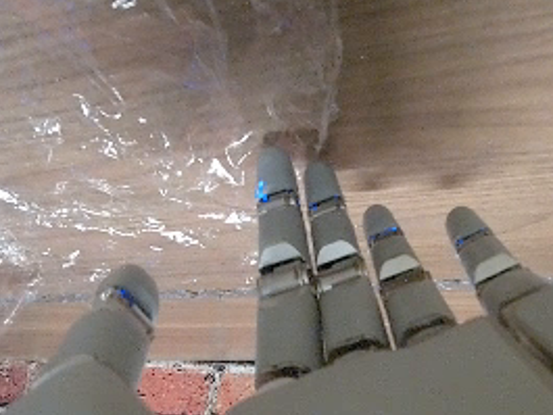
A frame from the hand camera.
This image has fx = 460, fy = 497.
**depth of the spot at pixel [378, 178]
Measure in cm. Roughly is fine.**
20 centimetres

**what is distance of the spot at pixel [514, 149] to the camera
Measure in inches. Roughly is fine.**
7 inches

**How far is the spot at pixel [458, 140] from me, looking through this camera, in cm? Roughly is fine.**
18 centimetres

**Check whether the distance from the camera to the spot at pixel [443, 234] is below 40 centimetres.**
Yep

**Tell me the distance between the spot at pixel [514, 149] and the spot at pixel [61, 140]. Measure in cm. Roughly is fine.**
18 centimetres

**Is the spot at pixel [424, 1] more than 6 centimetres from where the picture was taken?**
Yep

